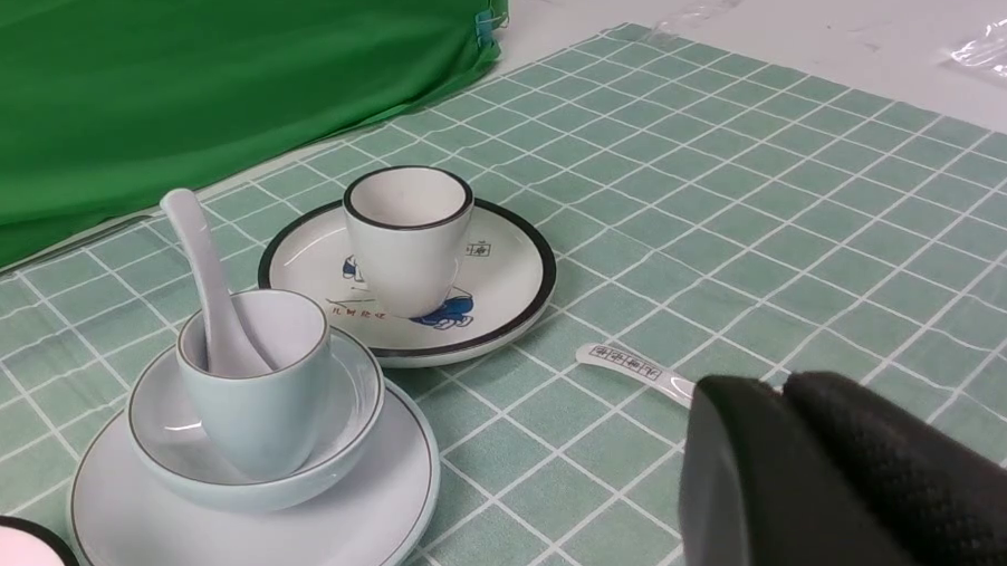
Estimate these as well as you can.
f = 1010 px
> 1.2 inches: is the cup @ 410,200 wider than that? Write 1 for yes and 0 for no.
1
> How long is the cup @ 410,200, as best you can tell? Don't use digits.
Four inches
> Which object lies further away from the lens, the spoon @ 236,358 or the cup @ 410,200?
The cup
